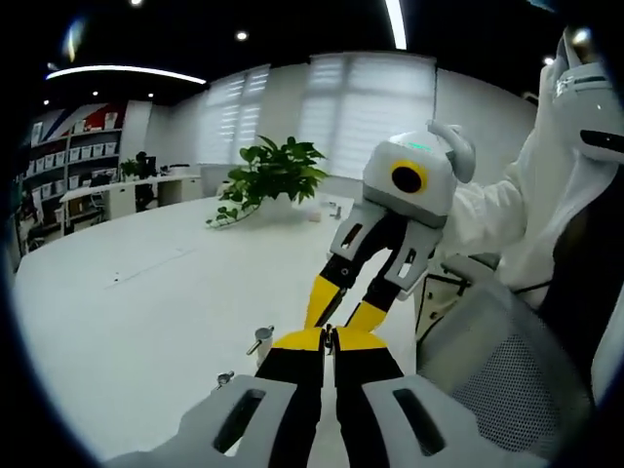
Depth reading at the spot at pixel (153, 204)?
2.79m
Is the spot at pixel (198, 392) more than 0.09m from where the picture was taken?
Yes
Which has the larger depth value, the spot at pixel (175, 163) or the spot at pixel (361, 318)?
The spot at pixel (175, 163)
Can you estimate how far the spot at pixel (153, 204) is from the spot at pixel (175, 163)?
1.37m
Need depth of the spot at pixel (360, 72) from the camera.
1.99m
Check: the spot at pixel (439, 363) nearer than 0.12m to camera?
No
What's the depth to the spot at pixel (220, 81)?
2.80m
